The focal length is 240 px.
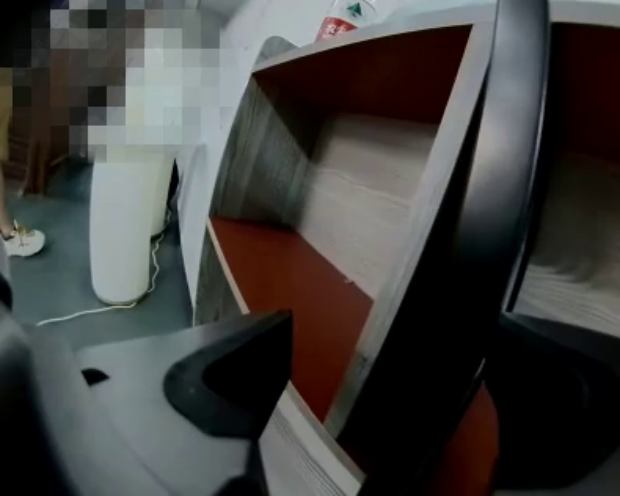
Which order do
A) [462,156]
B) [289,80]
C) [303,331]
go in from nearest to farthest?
[462,156] → [303,331] → [289,80]

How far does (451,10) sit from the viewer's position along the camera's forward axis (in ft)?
0.18

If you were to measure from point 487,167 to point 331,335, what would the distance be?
0.568 ft

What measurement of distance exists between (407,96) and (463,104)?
12.4 centimetres

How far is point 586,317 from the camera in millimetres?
95

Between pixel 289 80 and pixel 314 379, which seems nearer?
pixel 314 379

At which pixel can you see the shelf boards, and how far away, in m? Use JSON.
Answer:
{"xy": [289, 278], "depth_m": 0.261}

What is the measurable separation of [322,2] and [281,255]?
24.95 inches

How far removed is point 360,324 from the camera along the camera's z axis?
0.22m

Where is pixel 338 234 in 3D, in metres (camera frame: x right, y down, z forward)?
(0.036, -0.017, 0.313)

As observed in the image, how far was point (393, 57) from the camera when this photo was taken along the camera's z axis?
4.08 inches

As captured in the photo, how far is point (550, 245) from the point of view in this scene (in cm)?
11.7

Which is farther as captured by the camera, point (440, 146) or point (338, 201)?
point (338, 201)

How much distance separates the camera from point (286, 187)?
38.3 centimetres

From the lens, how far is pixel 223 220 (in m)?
0.35

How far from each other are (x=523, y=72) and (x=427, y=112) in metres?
0.15

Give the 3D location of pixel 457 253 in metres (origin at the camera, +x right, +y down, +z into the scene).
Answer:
(0.045, 0.003, 0.064)

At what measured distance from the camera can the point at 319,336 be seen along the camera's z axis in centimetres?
19.0
